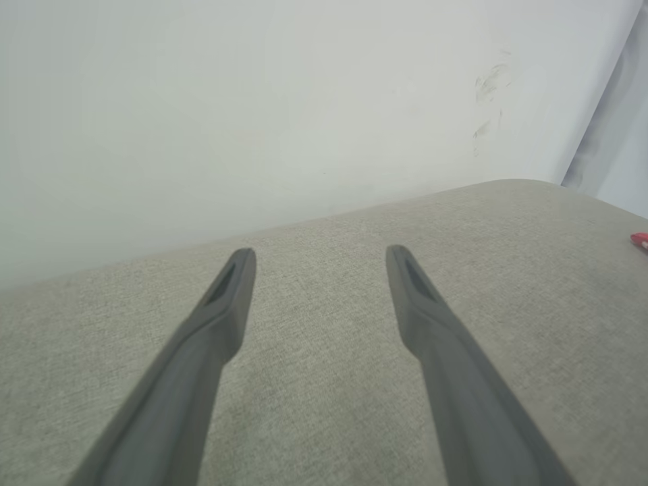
Between point (555, 164) and point (183, 231), the more distant from the lens is point (555, 164).
Between point (85, 348) and point (361, 423), the more distant from the lens is point (85, 348).
Between point (239, 98) and point (369, 415), the more distant from the lens is point (239, 98).
distance from point (187, 39) to point (239, 98) is roughly 8 cm
Point (187, 39) sits 34 cm from the camera.
